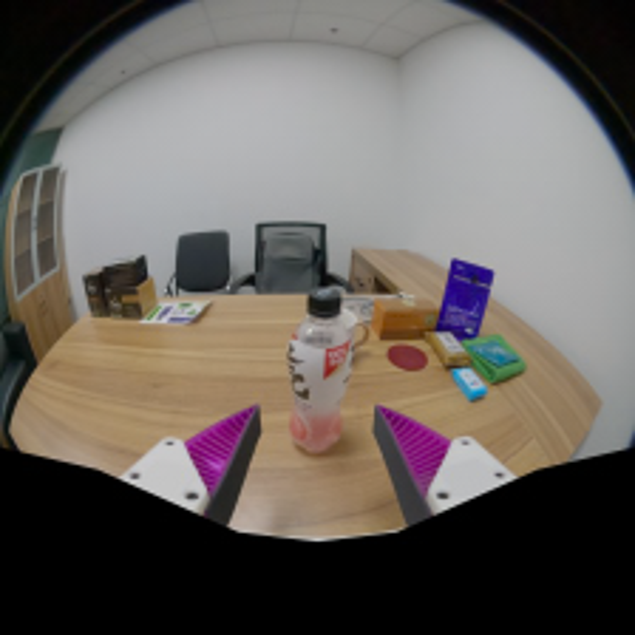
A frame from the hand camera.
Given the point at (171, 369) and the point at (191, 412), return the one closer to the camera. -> the point at (191, 412)
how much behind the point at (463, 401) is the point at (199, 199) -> 110.5 cm
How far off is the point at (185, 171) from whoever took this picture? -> 135.5 cm
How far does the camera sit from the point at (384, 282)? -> 100.4 cm
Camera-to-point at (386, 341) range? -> 54.7 cm
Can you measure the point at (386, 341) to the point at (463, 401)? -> 22.6 cm
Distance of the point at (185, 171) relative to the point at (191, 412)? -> 174.1 cm
